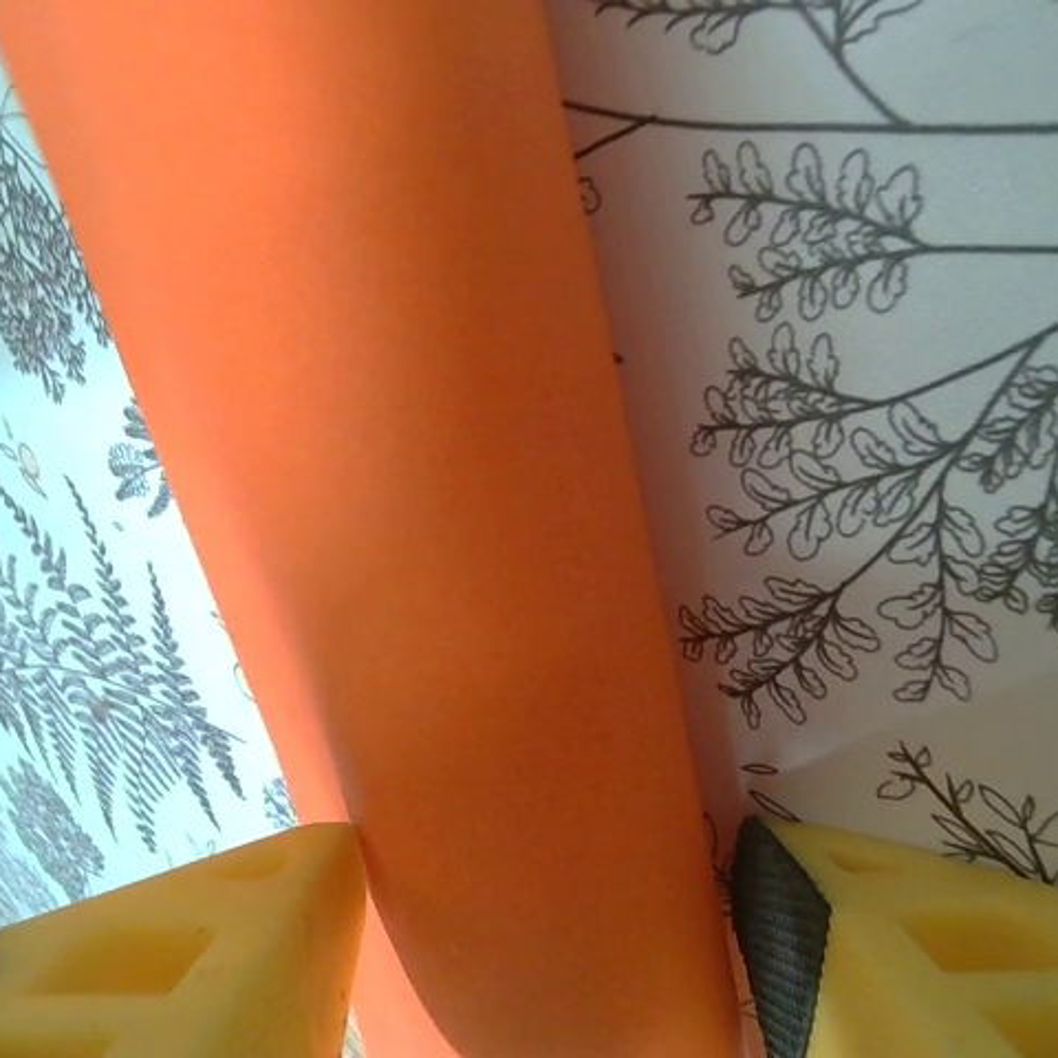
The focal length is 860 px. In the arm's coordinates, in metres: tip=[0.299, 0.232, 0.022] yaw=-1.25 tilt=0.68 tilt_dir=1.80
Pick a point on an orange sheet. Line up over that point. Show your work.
Orange sheet: pixel (318, 197)
Spot straight below the gripper: (559, 856)
Offset right in the image ~ -0.010 m
Offset up in the image ~ 0.067 m
Image right, in the arm's axes = (cos(yaw), sin(yaw)) = (cos(-1.25), sin(-1.25)) = (0.315, -0.949)
Image up, in the arm's axes = (-sin(yaw), cos(yaw)) = (0.949, 0.315)
Move = offset right * image right + offset up * image up = -0.010 * (0.315, -0.949) + 0.067 * (0.949, 0.315) = (0.060, 0.031) m
Target = tip + move = (0.299, 0.232) + (0.060, 0.031) = (0.359, 0.263) m
Distance to move = sqrt(0.060**2 + 0.031**2) = 0.068 m
Already lined up (within 0.02 m)? 0.068 >= 0.02, so no
